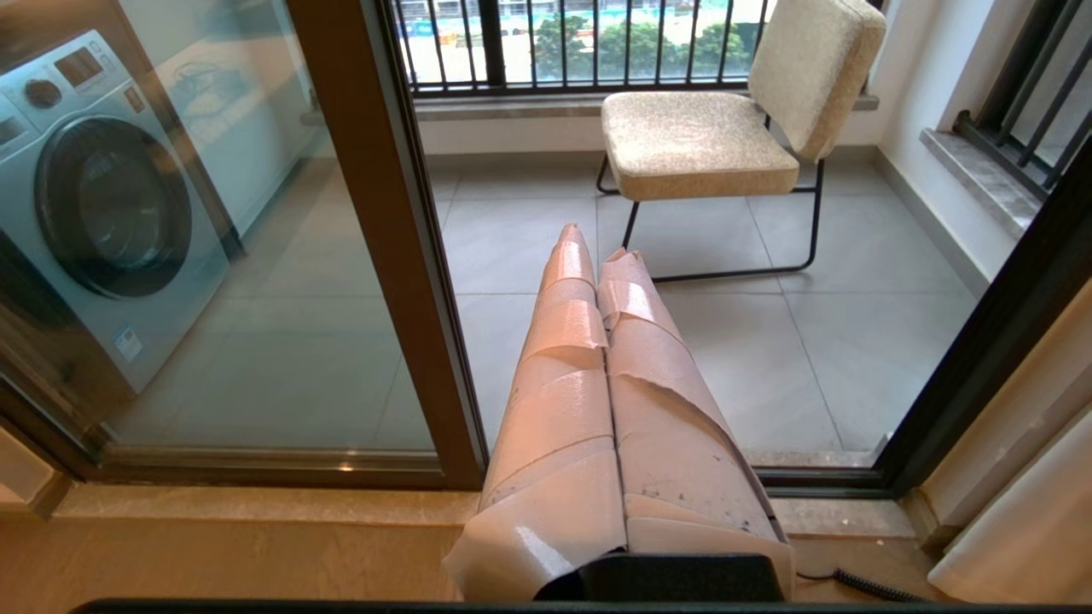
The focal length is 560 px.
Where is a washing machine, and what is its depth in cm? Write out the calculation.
Pixel: (104, 218)
Edge pixels: (17, 67), (177, 345)
Apparent size = sqrt((177 - 17)^2 + (345 - 67)^2) = 321 px
True size: about 49.3 cm
Distance = focal length * true size / apparent size = 560 * 49.3 / 321 = 86.0 cm
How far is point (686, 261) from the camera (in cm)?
192.3
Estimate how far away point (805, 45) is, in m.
1.577
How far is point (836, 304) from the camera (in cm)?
174.1
